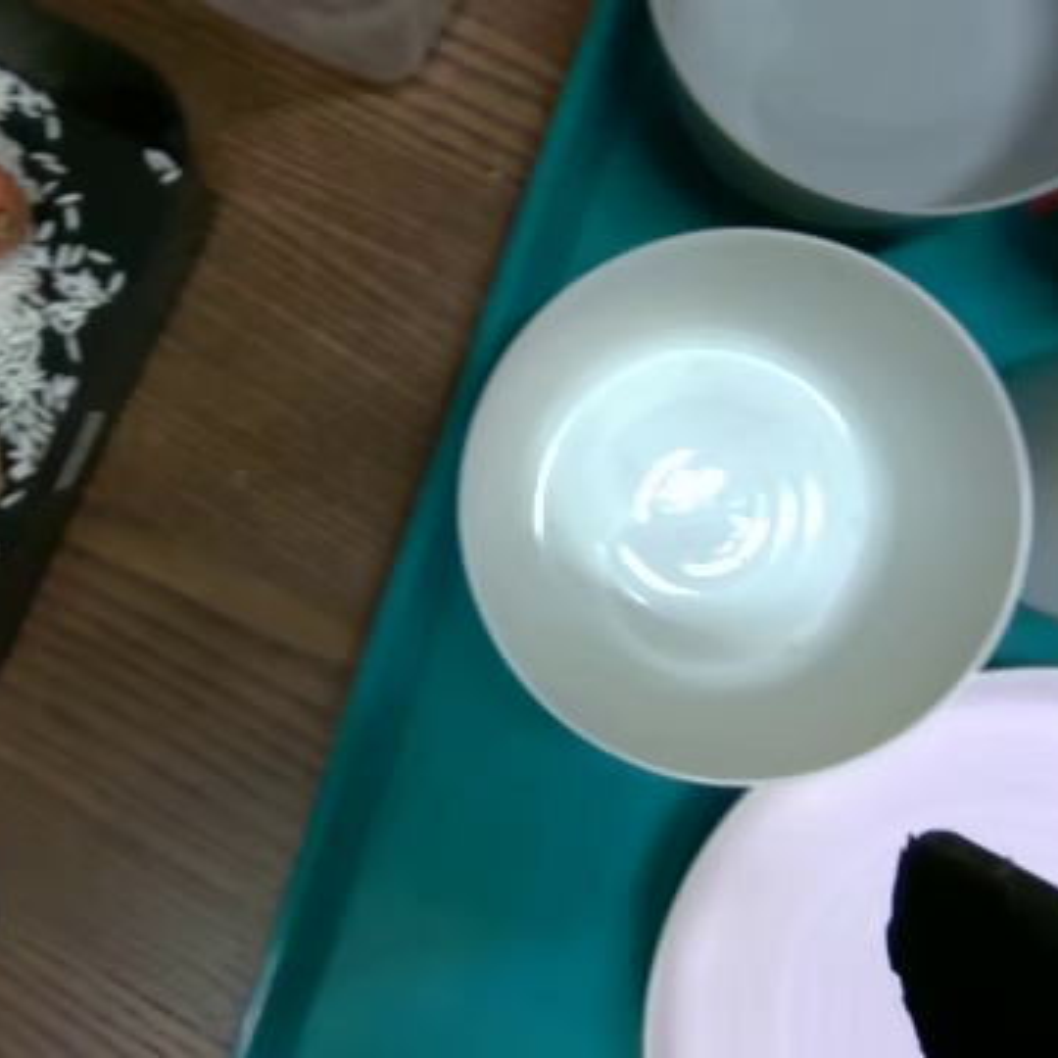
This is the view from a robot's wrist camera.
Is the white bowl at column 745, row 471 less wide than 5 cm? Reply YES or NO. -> NO
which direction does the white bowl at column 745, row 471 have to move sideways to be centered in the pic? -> left
